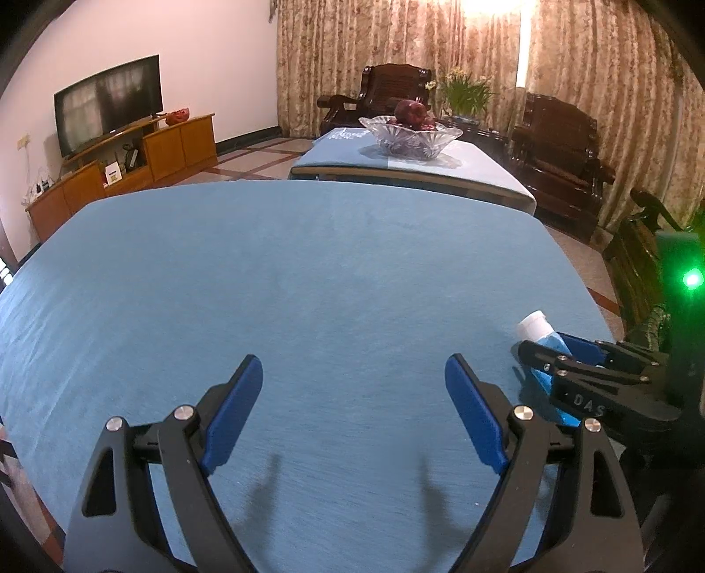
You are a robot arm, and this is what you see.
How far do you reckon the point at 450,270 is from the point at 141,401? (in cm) 31.8
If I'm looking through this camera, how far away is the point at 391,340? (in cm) 21.0
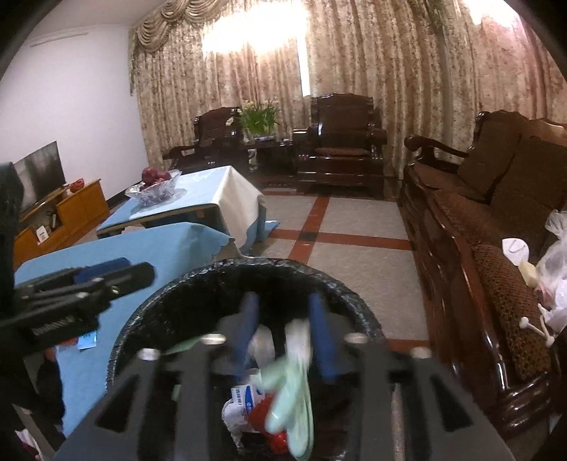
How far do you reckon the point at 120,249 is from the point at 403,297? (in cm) 108.7
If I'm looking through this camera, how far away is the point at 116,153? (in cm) 263.6
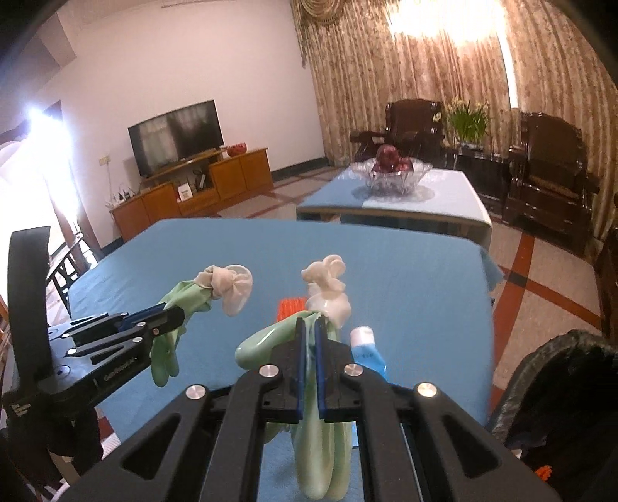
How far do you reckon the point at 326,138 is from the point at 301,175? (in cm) 88.2
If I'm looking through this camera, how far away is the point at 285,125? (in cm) 321.0
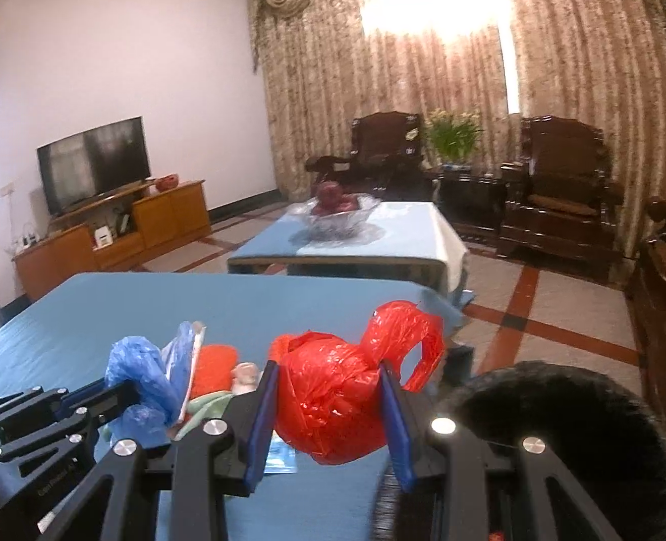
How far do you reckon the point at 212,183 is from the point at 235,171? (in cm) 37.8
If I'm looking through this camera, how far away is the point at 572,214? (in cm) 144.0
